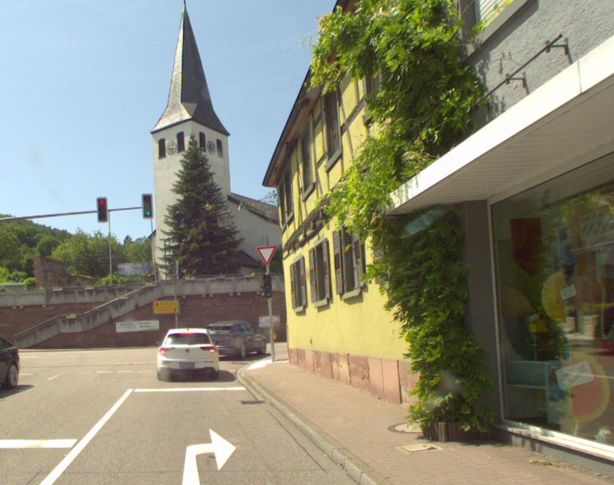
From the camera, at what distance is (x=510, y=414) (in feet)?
20.8

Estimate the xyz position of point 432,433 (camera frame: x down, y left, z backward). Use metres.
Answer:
(2.13, -1.36, -6.28)

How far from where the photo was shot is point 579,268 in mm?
6140

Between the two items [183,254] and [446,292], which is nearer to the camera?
[446,292]

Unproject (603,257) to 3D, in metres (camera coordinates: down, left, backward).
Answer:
(0.20, -2.75, -5.99)

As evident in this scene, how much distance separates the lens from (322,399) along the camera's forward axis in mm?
9642

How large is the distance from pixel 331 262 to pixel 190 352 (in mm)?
4570

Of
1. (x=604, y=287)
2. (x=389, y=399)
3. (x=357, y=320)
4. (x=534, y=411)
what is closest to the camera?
(x=604, y=287)

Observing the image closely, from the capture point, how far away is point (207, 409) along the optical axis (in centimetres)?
924

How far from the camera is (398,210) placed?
6813 mm

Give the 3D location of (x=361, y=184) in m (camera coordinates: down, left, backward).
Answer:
(-0.68, -0.60, -7.26)

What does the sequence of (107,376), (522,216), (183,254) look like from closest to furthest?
(522,216), (107,376), (183,254)

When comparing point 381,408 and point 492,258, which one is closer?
point 492,258

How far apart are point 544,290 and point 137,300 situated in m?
38.9

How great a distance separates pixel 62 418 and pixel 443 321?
5984mm

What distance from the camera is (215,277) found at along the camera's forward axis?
42925 millimetres

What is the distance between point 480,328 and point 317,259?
8129 millimetres

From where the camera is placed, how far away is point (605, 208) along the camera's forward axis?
562 cm

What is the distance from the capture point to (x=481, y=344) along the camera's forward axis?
6.31 m

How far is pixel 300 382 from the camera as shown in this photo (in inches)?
484

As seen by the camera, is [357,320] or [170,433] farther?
[357,320]

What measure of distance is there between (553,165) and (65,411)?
310 inches

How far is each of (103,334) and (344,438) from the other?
38.6 meters
